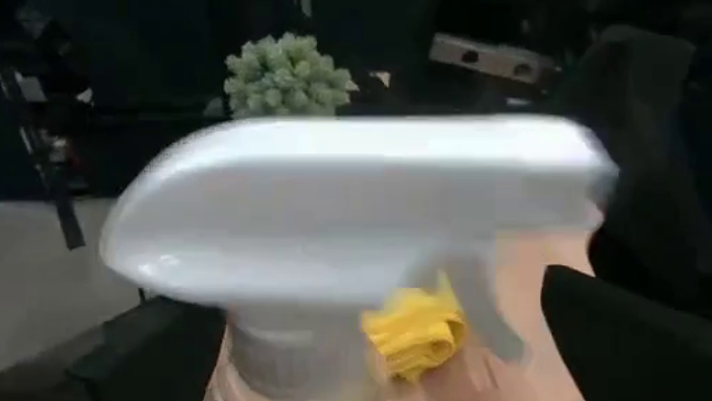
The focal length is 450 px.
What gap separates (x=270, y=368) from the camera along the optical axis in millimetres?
104

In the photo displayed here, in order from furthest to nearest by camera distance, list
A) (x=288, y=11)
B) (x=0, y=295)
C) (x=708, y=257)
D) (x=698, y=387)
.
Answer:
(x=0, y=295)
(x=288, y=11)
(x=708, y=257)
(x=698, y=387)

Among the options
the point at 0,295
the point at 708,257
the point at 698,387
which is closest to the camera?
the point at 698,387

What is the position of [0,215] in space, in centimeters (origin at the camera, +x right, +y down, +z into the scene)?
(-126.1, 5.4, 154.5)

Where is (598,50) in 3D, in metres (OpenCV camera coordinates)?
(0.074, -0.045, 0.140)

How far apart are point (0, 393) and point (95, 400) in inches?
0.59

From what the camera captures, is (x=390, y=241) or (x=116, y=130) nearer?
(x=390, y=241)

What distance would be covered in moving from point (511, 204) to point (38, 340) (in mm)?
1418

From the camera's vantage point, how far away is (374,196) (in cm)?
8.0

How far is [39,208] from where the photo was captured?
1575mm

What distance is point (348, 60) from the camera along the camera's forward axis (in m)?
0.641

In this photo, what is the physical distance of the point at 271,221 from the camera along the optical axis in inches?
3.21

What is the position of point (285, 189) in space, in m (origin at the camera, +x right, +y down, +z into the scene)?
(-0.012, -0.002, 0.079)

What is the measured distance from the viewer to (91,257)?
1.386m

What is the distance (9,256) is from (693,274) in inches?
68.58

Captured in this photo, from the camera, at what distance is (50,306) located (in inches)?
48.47

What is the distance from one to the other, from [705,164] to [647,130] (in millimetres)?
21

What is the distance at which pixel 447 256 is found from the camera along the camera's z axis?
0.085m

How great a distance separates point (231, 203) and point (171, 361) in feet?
0.096

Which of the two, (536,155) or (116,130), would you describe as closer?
(536,155)

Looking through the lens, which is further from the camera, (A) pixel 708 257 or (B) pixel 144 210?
(A) pixel 708 257

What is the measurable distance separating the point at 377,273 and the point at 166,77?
65.3 cm

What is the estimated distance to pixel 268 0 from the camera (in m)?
0.572
